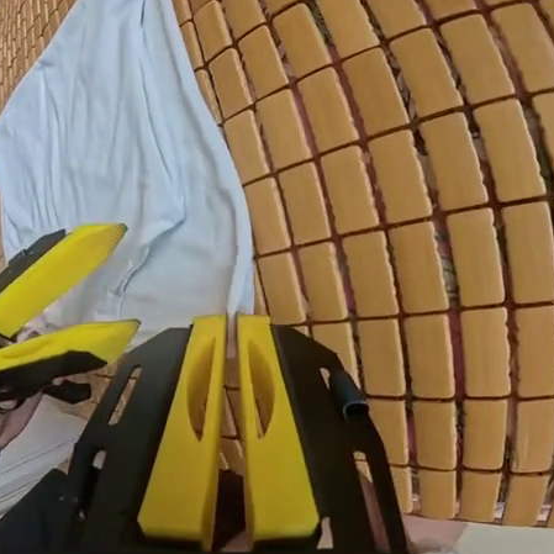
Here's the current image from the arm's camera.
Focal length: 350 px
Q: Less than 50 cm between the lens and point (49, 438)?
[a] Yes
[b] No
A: [b] No
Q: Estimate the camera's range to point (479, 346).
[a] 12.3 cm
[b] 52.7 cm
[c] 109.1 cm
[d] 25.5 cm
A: [a] 12.3 cm
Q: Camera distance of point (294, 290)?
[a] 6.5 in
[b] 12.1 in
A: [a] 6.5 in
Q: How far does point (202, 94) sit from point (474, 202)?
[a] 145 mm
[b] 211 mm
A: [a] 145 mm
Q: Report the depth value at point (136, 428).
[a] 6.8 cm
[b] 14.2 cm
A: [a] 6.8 cm
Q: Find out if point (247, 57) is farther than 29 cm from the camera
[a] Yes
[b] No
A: [b] No
